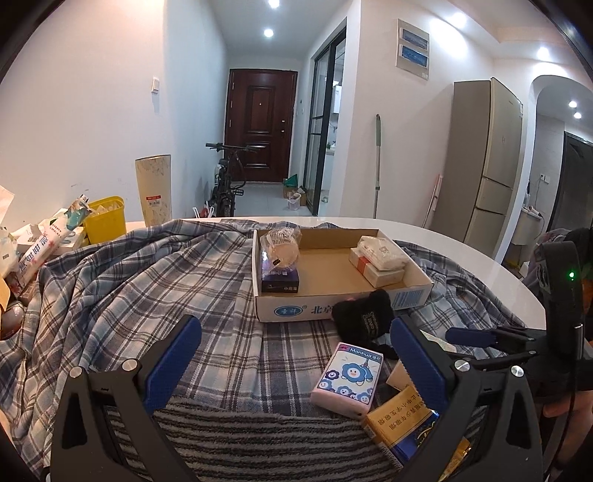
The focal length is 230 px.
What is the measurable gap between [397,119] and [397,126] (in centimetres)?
6.0

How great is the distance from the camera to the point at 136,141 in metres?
0.859

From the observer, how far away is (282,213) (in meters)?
2.791

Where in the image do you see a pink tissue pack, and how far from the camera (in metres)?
[346, 377], 0.170 metres

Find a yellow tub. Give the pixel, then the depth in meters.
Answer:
[105,219], 0.319 meters

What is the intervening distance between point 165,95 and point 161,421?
5.410 feet

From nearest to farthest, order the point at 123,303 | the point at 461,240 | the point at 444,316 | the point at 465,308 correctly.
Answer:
the point at 123,303, the point at 444,316, the point at 465,308, the point at 461,240

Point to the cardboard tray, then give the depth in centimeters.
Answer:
(296, 309), 25.1 centimeters

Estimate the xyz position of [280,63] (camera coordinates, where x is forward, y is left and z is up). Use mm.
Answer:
(3059, 290, 3336)

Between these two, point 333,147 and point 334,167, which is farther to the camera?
point 333,147

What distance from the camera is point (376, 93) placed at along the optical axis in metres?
1.282

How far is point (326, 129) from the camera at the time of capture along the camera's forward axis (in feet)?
7.625

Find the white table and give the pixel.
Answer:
(467, 263)

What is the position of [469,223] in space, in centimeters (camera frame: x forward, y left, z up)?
(140.0, -136.2, 21.6)

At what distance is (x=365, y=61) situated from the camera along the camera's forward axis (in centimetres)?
115.3

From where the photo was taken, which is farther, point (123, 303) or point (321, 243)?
point (321, 243)

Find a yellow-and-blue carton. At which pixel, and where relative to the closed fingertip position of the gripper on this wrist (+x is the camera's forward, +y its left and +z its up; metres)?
(400, 415), offset (-0.008, -0.078, -0.087)

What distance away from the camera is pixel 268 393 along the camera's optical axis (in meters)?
0.178

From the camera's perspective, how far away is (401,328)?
96mm

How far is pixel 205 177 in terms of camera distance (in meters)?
2.536

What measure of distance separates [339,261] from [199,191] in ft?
7.656

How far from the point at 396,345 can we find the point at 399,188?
5.997ft
